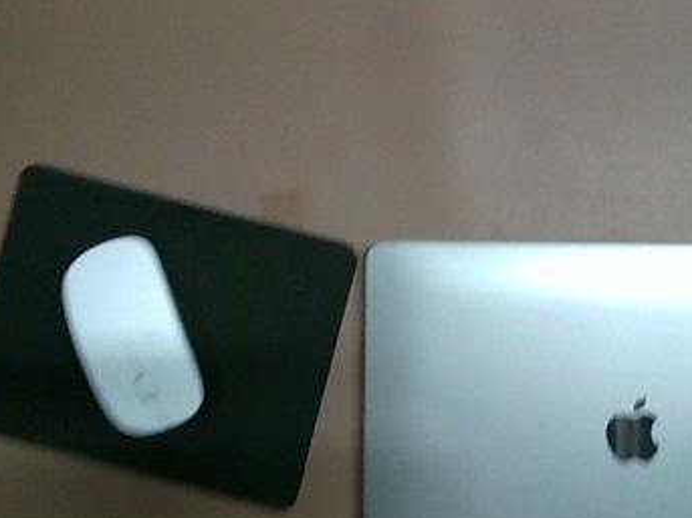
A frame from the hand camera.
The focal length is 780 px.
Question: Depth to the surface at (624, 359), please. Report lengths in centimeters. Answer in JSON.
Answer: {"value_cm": 43.5}

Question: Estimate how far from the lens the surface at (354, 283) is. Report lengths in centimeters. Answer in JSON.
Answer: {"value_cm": 45.7}

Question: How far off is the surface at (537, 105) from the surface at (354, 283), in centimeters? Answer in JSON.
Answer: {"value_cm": 14.8}

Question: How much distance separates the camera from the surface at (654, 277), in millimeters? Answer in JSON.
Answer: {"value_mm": 435}

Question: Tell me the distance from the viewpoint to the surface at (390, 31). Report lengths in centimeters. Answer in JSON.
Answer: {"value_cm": 45.6}

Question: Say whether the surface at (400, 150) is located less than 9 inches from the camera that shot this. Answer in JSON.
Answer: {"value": false}

